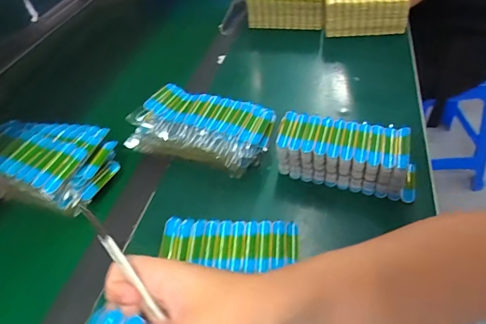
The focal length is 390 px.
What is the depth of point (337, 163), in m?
0.462
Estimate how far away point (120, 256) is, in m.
0.273
